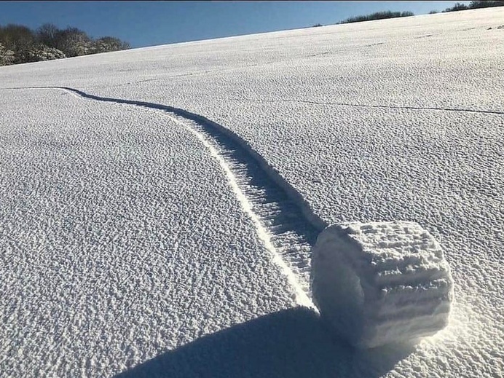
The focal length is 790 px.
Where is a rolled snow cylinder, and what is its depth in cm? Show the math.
Location: (380, 282)
Opposite edges: (312, 261), (450, 302)
Apparent size = √((450 - 312)² + (302 - 261)²) = 144 px
Physical size ≈ 48.0 cm
Depth = focal length × physical size / apparent size = 790 × 48.0 / 144 = 263.3 cm
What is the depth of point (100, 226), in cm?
373.0
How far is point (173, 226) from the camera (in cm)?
366.0
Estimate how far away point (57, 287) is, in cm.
319.4
